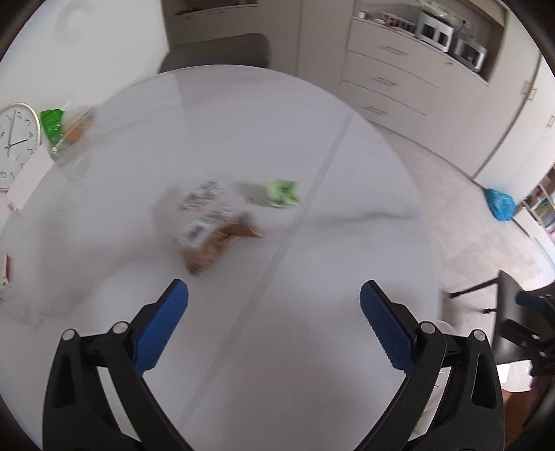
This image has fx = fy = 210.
**Question:** Work out which of the point at x=328, y=284 and the grey chair @ x=222, y=52 is closer to the camera.
**Answer:** The point at x=328, y=284.

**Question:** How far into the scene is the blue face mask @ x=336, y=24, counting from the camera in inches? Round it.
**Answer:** Not in the image.

**Question:** Which is the more distant of the small crumpled green wrapper and the point at x=358, y=120?
**Answer:** The point at x=358, y=120.

**Question:** The white oval table @ x=242, y=138 is how far from the camera in inches? Round it.
**Answer:** 13 in.

